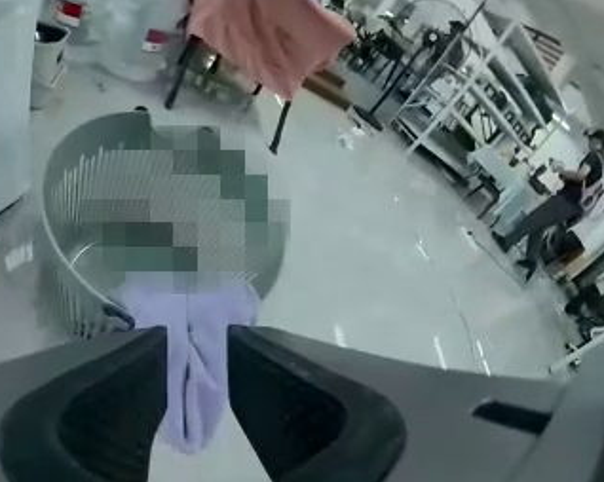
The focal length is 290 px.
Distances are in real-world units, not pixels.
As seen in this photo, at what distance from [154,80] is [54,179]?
103.1 centimetres

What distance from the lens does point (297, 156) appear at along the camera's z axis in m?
1.358

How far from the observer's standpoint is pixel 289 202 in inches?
42.17

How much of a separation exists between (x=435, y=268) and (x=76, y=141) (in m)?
1.688

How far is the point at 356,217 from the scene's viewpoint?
134.1cm

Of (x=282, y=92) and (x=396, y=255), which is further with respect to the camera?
(x=396, y=255)

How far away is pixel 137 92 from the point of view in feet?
2.907

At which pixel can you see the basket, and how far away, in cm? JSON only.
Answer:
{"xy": [101, 205], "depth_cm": 44.9}

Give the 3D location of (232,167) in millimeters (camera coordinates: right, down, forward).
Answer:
(-115, -126, 476)

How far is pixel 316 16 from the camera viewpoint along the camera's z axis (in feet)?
2.705

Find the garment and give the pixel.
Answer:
[206,302]

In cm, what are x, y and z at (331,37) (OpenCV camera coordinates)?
(15.2, -71.2, 90.9)

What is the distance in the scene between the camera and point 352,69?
3158mm

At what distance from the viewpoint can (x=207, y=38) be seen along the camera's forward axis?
0.793 metres

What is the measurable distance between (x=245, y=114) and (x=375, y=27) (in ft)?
11.035

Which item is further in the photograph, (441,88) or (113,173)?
(441,88)

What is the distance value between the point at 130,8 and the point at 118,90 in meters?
0.320

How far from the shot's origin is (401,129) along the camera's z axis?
3.592 m

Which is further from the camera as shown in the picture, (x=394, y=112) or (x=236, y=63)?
(x=394, y=112)
